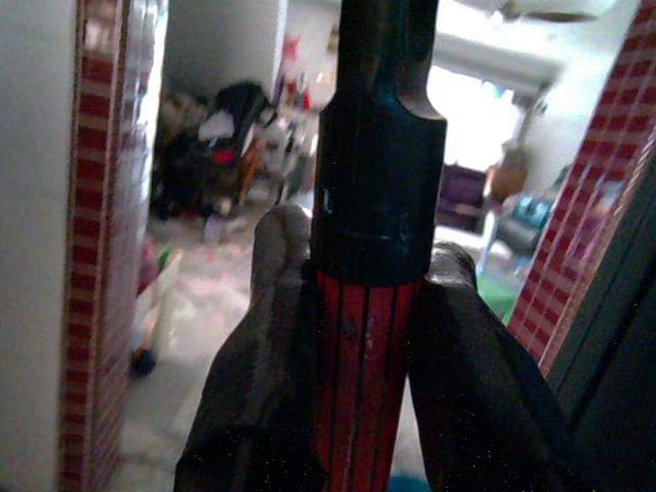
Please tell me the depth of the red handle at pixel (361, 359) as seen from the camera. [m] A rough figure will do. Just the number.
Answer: 0.08
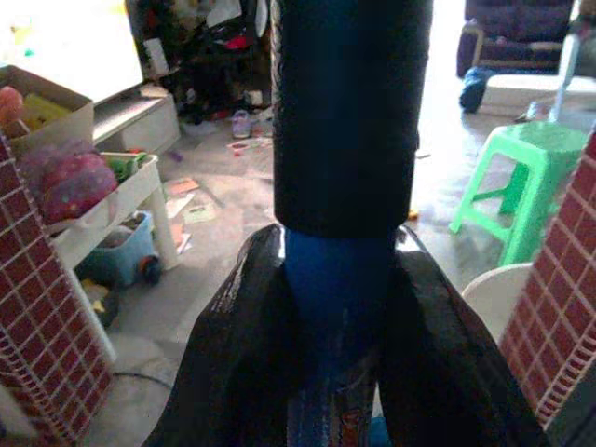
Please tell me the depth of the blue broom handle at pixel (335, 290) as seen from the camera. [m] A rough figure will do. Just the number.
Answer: 0.07
